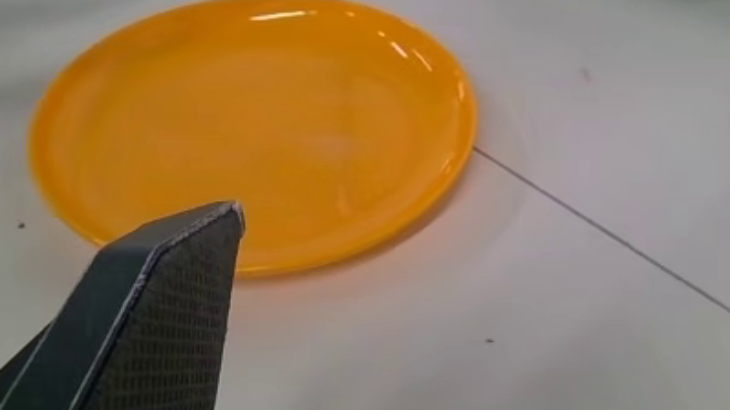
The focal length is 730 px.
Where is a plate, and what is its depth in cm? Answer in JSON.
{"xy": [251, 125], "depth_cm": 34.7}
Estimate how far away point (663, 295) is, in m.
0.289
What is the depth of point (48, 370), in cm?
6.2
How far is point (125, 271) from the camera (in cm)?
7.2
